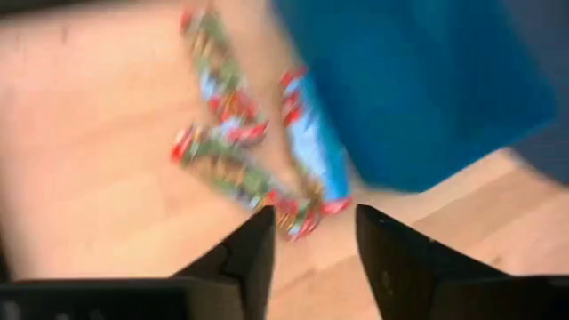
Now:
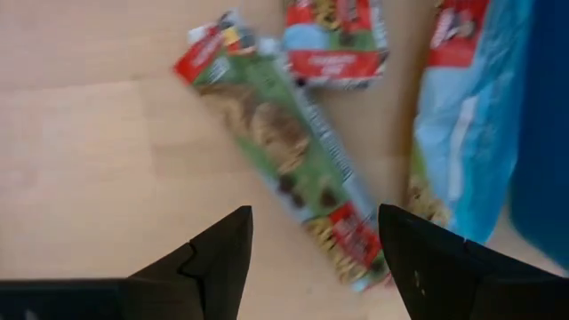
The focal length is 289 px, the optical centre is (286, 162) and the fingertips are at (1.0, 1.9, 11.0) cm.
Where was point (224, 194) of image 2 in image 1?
[207, 212]
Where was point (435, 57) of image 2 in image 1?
[287, 119]
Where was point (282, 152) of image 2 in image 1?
[232, 173]
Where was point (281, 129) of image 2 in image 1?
[232, 162]
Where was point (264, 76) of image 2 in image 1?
[215, 147]
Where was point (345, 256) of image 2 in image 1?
[281, 214]
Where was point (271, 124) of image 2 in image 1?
[224, 164]
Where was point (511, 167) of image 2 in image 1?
[342, 153]
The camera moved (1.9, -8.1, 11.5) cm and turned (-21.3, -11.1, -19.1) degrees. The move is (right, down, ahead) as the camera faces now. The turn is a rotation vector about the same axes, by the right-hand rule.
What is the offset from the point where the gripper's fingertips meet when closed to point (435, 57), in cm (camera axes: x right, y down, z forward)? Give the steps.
Match in image 1: (287, 119)
Lens distortion: small
Without the rotation = (287, 119) rotated by (21.3, 11.1, 19.1) degrees = (384, 9)
Disparity in x = 384 − 435 = -51 px
Pixels from centre = 384 − 286 = 98 px
Depth = (focal length × move right − pixels from centre × move ahead) / disparity = (289 × 1.9 − 98 × 11.5) / (-51) = (549.1 − 1127) / (-51) = -577.9 / (-51) = 11.3 cm
Right of the camera = (x − centre x) × depth / focal length = (435 − 286) × 11.3 / 289 = 5.8 cm
Down from the camera = (y − centre y) × depth / focal length = (57 − 162) × 11.3 / 289 = -4.1 cm
Offset = (right, down, depth) − fingertips = (5.8, -4.1, 11.3) − (1.0, 1.9, 11.0) = (4.8, -6.0, 0.3) cm
Between the fingers? no
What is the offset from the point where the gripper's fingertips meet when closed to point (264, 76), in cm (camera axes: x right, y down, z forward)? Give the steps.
Match in image 1: (215, 147)
Lens distortion: small
Without the rotation = (215, 147) rotated by (21.3, 11.1, 19.1) degrees = (296, 20)
Disparity in y = 20 − 76 = -56 px
Pixels from centre = 20 − 162 = -142 px
Depth = (focal length × move down − pixels from centre × move ahead) / disparity = (289 × (-8.1) − (-142) × 11.5) / (-56) = (-2340.9 − (-1633)) / (-56) = -707.9 / (-56) = 12.6 cm
Right of the camera = (x − centre x) × depth / focal length = (264 − 286) × 12.6 / 289 = -1.0 cm
Down from the camera = (y − centre y) × depth / focal length = (76 − 162) × 12.6 / 289 = -3.7 cm
Offset = (right, down, depth) − fingertips = (-1.0, -3.7, 12.6) − (1.0, 1.9, 11.0) = (-2.0, -5.6, 1.6) cm
Between the fingers? no
